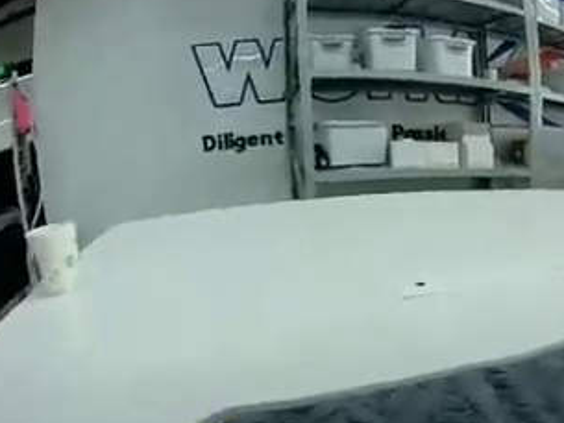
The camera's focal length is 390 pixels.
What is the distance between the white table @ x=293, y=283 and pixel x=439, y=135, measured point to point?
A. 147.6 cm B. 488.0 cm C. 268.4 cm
C. 268.4 cm

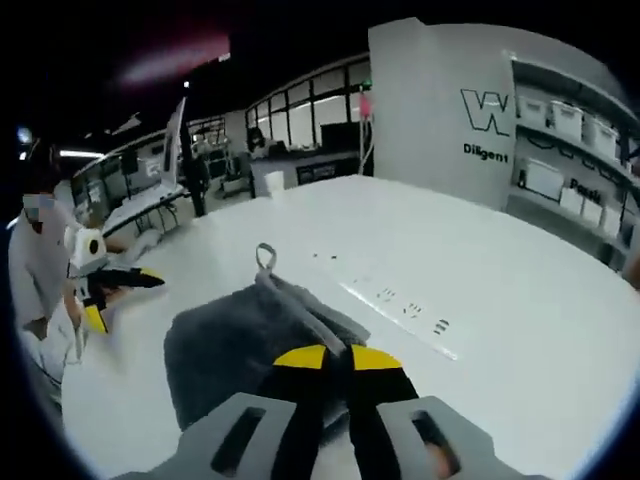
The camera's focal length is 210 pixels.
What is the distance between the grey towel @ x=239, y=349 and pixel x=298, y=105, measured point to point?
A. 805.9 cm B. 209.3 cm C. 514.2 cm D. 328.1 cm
C. 514.2 cm

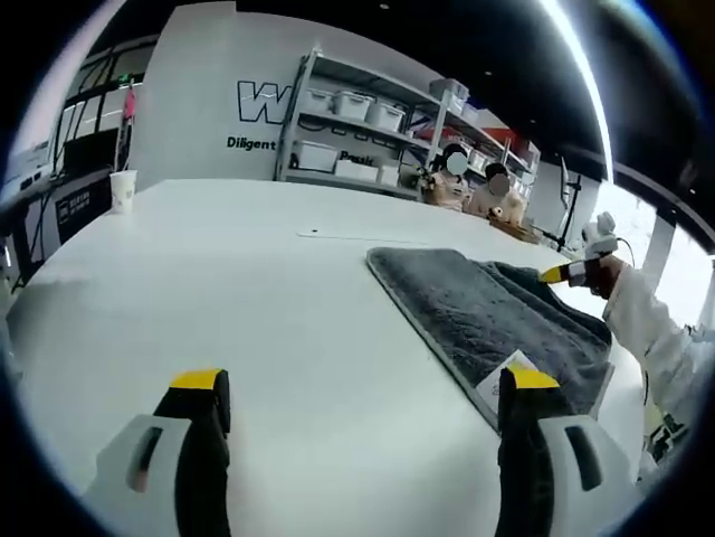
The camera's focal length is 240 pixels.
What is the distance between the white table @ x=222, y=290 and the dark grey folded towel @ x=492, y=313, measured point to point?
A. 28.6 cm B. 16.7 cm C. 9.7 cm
A. 28.6 cm

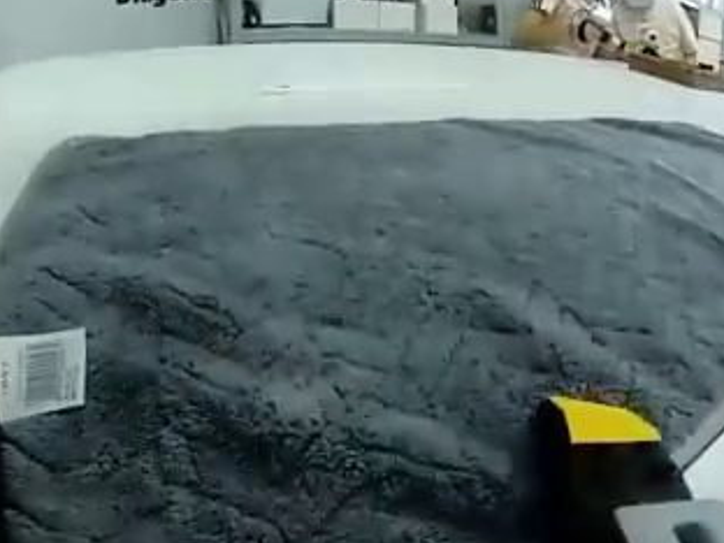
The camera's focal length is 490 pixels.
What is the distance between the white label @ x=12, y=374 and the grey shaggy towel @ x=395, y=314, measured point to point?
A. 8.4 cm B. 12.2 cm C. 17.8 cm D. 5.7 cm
B. 12.2 cm

